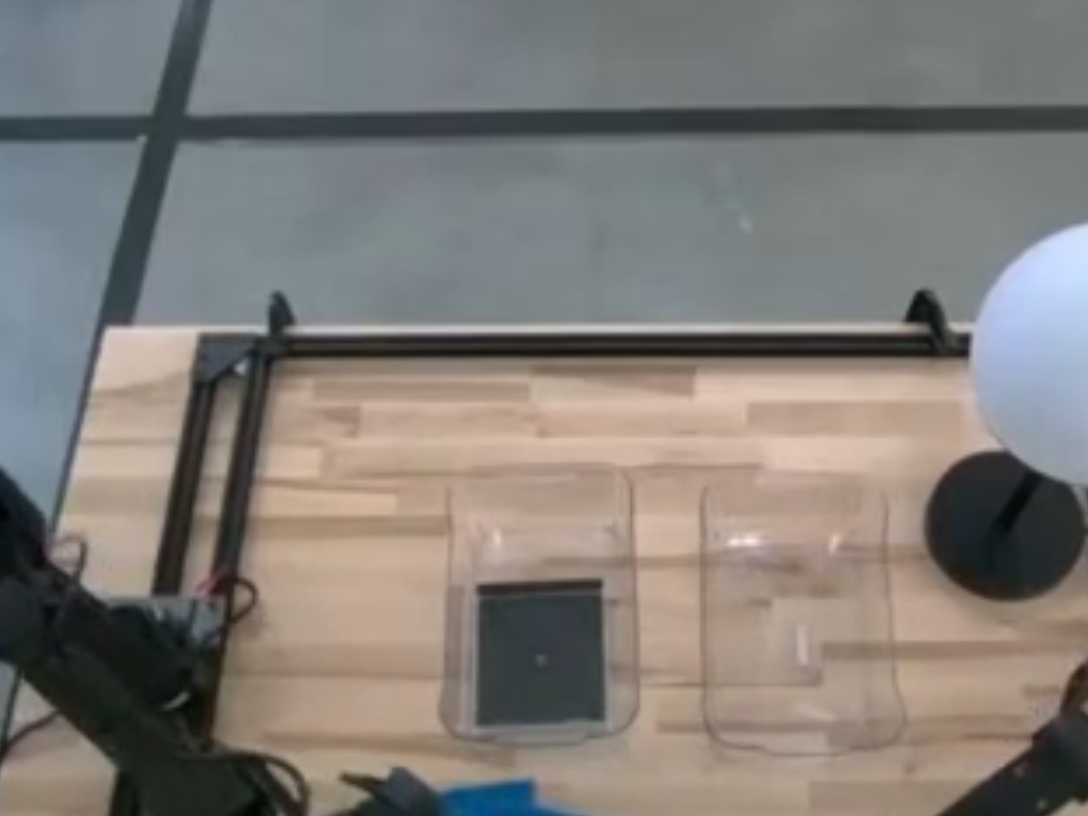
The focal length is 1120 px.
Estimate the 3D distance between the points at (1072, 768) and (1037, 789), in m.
0.02
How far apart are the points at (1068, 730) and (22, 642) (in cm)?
61.9
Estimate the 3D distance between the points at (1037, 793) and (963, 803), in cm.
4.4
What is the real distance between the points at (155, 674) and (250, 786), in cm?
21.7
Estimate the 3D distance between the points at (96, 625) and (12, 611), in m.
0.19
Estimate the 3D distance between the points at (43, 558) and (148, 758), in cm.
14.2
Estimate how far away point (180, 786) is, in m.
0.72
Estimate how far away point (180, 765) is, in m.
0.72
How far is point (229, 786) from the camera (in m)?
0.73
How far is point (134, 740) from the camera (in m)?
0.70
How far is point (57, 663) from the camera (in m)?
0.67
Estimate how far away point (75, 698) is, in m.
0.68
